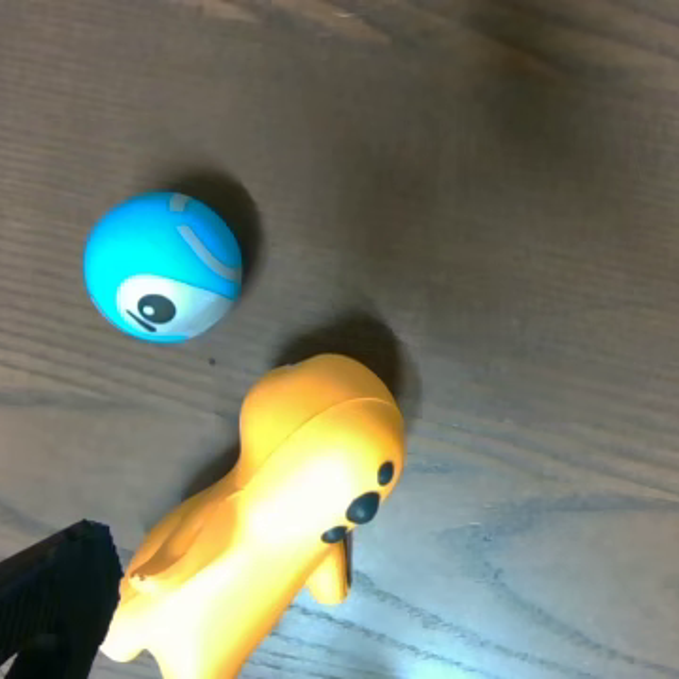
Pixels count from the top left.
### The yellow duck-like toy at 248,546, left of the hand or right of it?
left

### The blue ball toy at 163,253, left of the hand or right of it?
left

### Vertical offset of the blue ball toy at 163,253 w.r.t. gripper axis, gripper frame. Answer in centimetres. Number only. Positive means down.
-0.4

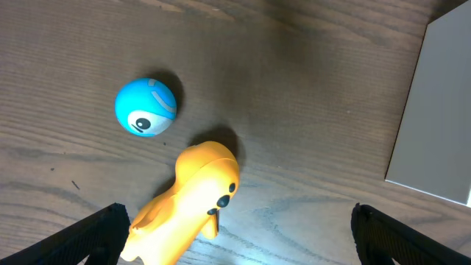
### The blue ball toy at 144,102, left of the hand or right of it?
left

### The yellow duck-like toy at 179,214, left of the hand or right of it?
left

